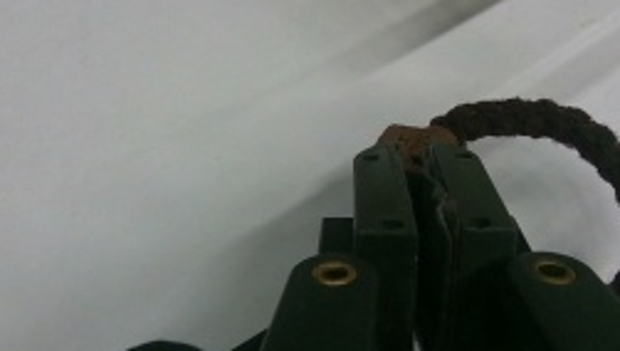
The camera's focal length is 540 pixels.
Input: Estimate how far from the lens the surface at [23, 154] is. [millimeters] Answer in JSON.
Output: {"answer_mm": 151}
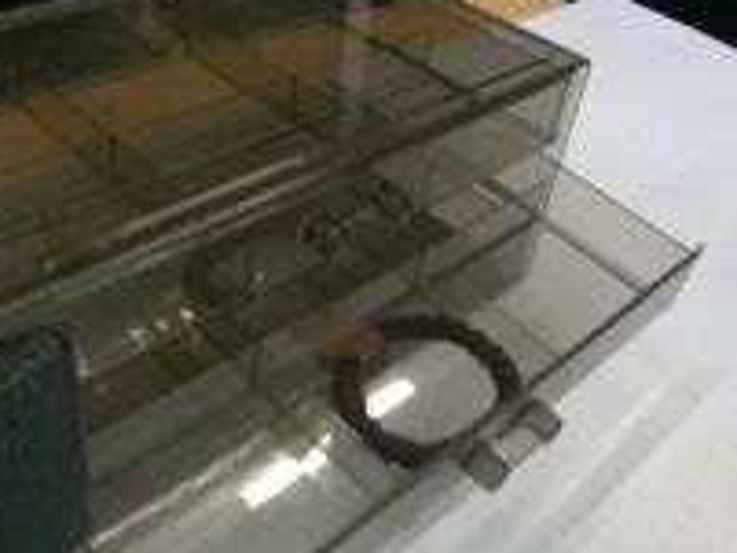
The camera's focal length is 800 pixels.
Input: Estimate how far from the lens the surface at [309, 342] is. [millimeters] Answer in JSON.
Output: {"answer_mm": 253}
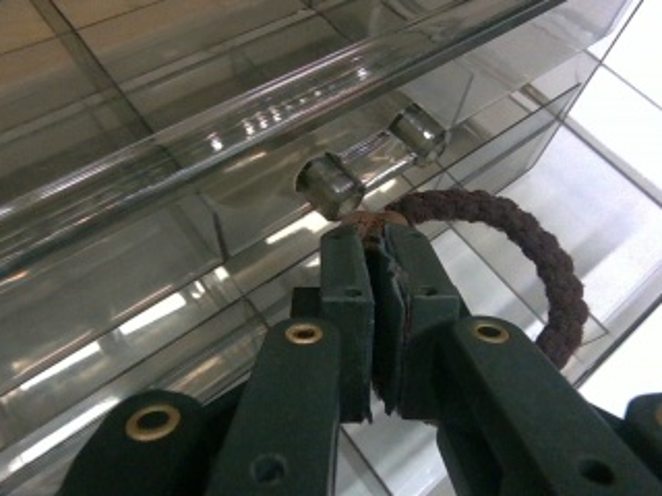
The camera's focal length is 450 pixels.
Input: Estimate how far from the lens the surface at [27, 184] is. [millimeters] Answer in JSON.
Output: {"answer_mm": 197}
